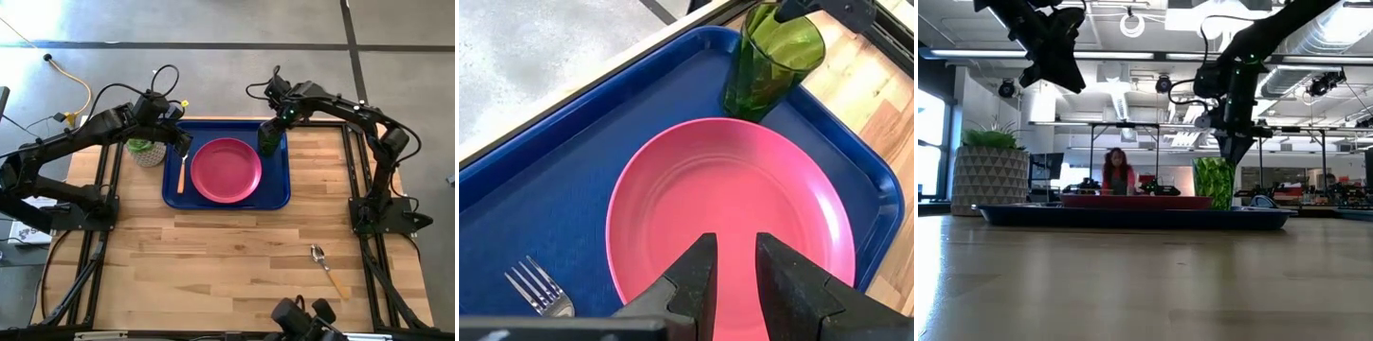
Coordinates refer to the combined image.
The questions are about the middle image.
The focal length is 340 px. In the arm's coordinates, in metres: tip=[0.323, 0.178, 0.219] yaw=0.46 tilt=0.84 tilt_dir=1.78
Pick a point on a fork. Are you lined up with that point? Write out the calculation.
Fork: pixel (557, 307)
Where the gripper would land if it went straight down: (654, 319)
Offset right in the picture: about -0.083 m
Offset up in the picture: about 0.006 m
Picture right, in the arm's axes = (cos(yaw), sin(yaw)) = (cos(0.46), sin(0.46)) = (0.896, 0.444)
Picture up, in the arm's axes = (-sin(yaw), cos(yaw)) = (-0.444, 0.896)
Move = offset right * picture right + offset up * picture up = -0.083 * (0.896, 0.444) + 0.006 * (-0.444, 0.896) = (-0.077, -0.031) m
Target = tip + move = (0.323, 0.178) + (-0.077, -0.031) = (0.246, 0.147) m
Length of the move = sqrt((-0.077)^2 + (-0.031)^2) = 0.083 m
Lined up (within 0.02 m)? 0.083 >= 0.02, so no
